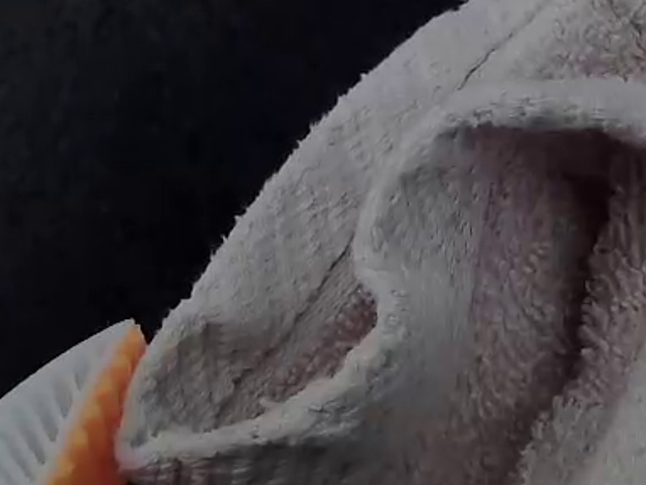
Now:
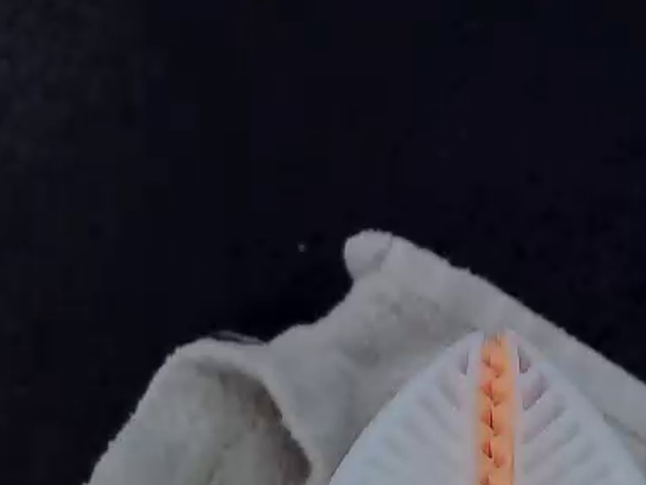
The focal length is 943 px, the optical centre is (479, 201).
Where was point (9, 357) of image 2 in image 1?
[97, 163]
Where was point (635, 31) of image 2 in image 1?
out of view
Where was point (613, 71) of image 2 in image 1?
out of view
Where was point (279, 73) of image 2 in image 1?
out of view
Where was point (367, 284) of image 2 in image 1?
out of view
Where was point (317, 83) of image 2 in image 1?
out of view
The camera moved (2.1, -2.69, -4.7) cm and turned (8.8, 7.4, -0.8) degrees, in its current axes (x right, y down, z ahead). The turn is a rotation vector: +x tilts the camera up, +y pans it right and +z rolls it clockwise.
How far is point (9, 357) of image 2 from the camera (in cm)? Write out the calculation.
Match in image 1: (97, 163)
Lens distortion: too large to triangulate
Depth ≈ 25.1 cm
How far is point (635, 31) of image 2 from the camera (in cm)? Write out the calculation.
Match in image 1: out of view, so can't triangulate
Depth ≈ 26.7 cm
